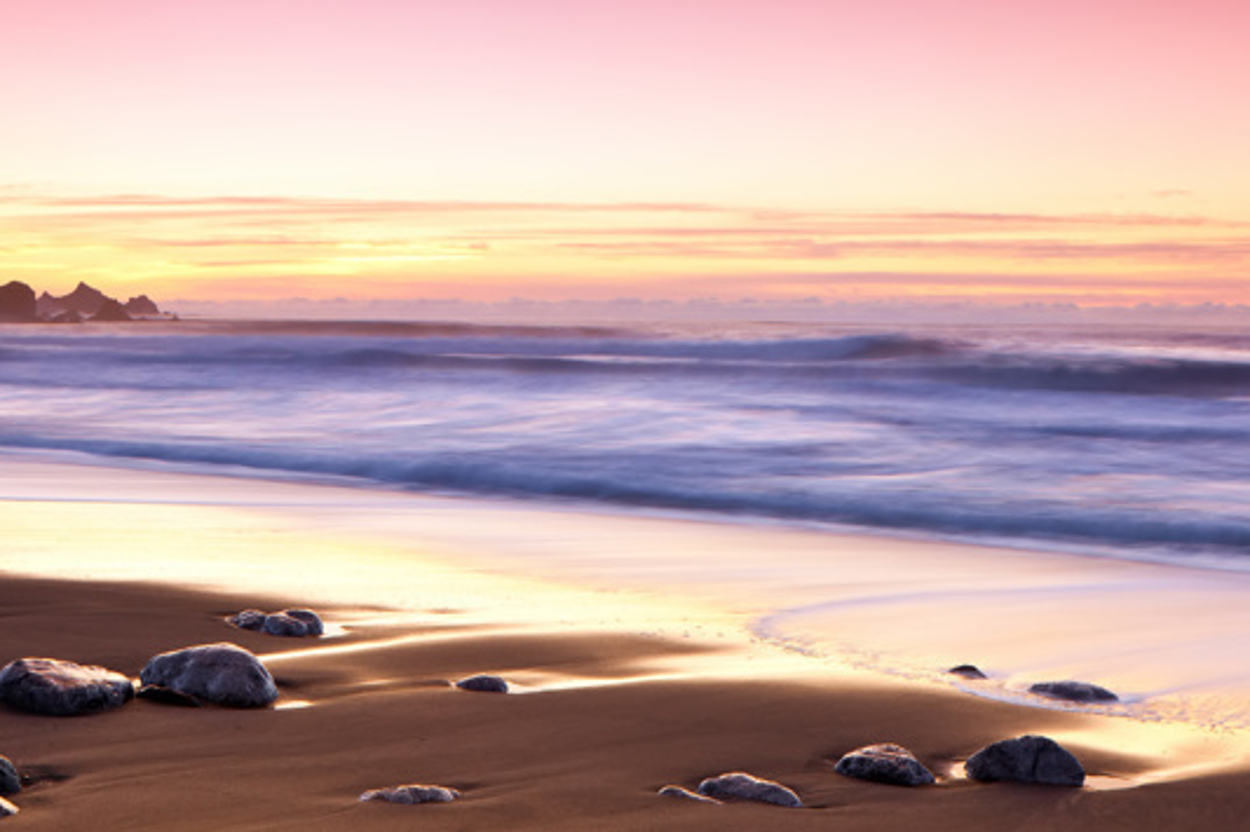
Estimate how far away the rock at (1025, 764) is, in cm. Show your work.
Edge pixels: (964, 765), (1085, 772)
Actual span: about 35.1 cm
Span in pixels = sqrt((1085 - 964)^2 + (772 - 765)^2) = 121 px
Focal length: about 1700 px
Distance from the camera = focal length * actual span / span in pixels = 1700 * 35.1 / 121 = 493.1 cm
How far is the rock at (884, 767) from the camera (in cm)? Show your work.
Edge pixels: (833, 765), (935, 777)
Actual span: about 30.0 cm
Span in pixels = sqrt((935 - 833)^2 + (777 - 765)^2) = 103 px
Distance from the camera = focal length * actual span / span in pixels = 1700 * 30.0 / 103 = 495.1 cm
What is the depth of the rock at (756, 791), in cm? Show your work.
Edge pixels: (696, 787), (799, 796)
Actual span: about 28.1 cm
Span in pixels = sqrt((799 - 696)^2 + (796 - 787)^2) = 103 px
Distance from the camera = focal length * actual span / span in pixels = 1700 * 28.1 / 103 = 463.8 cm
